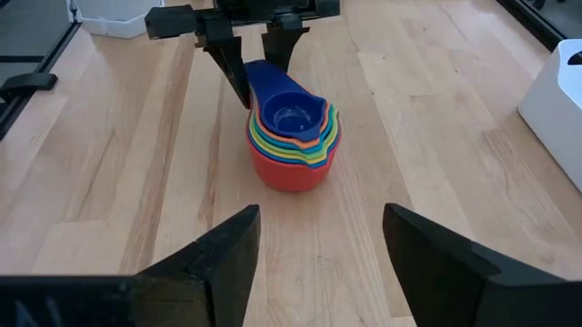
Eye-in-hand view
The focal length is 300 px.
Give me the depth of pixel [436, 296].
About 73mm
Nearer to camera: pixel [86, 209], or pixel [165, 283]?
Pixel [165, 283]
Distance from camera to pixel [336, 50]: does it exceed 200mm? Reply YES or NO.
YES
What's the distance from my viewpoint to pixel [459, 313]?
About 65mm
